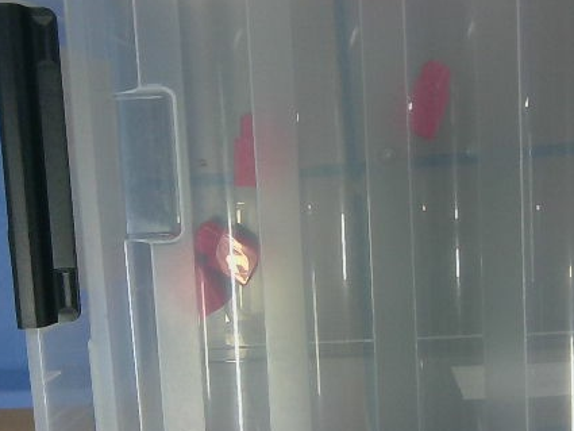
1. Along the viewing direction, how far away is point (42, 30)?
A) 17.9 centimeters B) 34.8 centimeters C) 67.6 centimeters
B)
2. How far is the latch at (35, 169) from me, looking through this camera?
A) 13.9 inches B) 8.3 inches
A)
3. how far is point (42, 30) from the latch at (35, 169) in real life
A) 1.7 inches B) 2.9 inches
B)
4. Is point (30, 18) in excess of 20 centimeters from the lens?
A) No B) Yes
B)
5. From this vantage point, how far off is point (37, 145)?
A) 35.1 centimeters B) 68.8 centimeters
A)
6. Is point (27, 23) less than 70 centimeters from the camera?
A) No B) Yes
B)
